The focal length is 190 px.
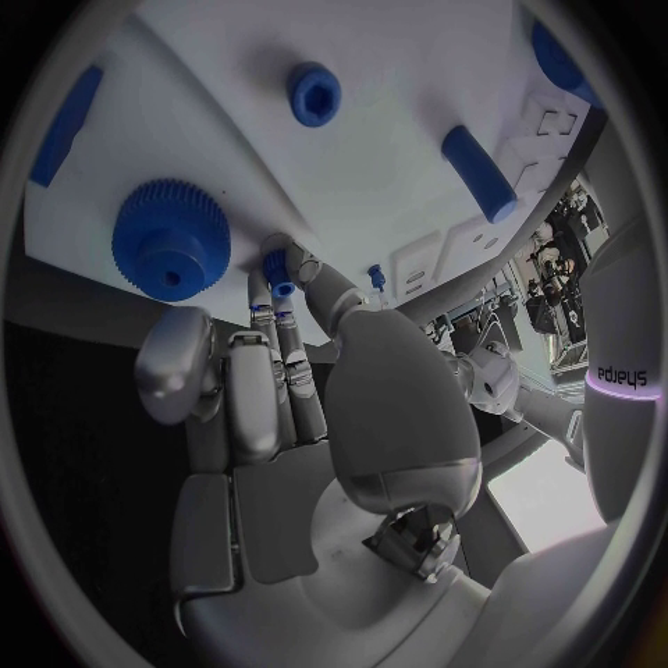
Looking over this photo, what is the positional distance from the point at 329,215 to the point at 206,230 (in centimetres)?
6.3

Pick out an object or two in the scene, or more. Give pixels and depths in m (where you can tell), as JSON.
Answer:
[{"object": "hex socket", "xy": [315, 93]}, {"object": "blue gear", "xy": [170, 237], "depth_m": 0.054}, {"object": "blue cylinder", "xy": [478, 170]}]

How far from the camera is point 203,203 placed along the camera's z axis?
2.34 inches

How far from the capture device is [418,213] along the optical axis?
0.400ft

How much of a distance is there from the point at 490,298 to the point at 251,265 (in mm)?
1663

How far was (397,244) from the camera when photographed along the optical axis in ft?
0.496

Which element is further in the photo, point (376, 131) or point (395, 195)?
point (395, 195)

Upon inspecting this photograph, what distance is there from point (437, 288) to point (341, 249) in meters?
0.282

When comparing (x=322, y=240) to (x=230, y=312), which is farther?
(x=230, y=312)

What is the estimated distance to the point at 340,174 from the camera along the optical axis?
77 millimetres

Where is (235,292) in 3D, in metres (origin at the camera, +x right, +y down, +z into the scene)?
(-0.073, -0.026, 0.136)

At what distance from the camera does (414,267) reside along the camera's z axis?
7.20 inches

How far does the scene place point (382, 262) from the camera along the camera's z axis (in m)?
0.170

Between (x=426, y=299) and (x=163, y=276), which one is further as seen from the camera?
(x=426, y=299)

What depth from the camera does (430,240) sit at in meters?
0.152

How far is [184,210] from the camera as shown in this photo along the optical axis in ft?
0.174

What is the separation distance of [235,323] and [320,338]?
0.163 metres

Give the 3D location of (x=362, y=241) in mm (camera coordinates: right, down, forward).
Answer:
(26, -56, 134)
